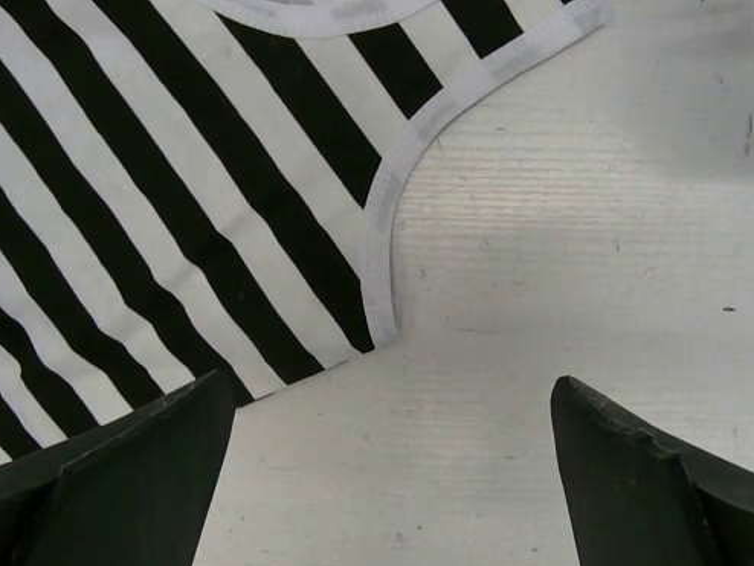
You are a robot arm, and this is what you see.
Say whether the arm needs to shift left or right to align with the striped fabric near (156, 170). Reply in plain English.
From the hand's current position, the striped fabric near (156, 170) is to the left.
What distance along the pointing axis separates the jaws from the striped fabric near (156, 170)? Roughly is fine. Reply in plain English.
Counting only the direction the gripper points, the striped fabric near (156, 170) is ahead of the jaw tips by 15 cm.
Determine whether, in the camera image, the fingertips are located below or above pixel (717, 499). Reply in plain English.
The fingertips appear above pixel (717, 499) in the camera image.
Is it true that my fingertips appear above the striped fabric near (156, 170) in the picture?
No.
